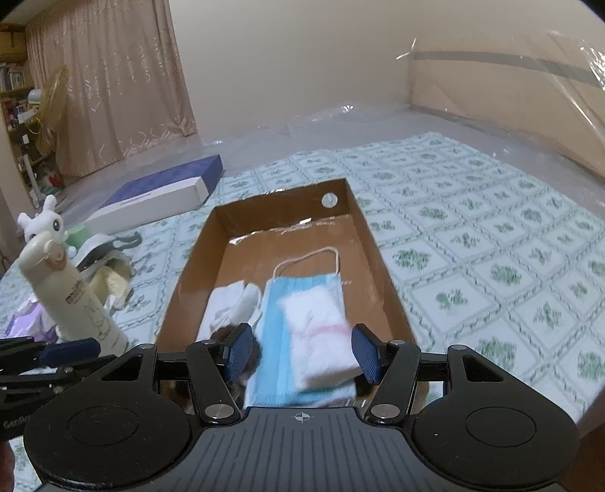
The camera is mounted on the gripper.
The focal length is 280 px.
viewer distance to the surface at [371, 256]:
0.31 m.
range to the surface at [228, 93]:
1.17 m.
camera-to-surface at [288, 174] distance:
0.64 m.
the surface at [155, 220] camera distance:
0.60 m.
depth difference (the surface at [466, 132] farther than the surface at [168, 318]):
0.58 m.
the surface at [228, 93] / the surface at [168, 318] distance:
1.29 m.
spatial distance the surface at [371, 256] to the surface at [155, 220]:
0.52 m.
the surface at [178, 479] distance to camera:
0.03 m.
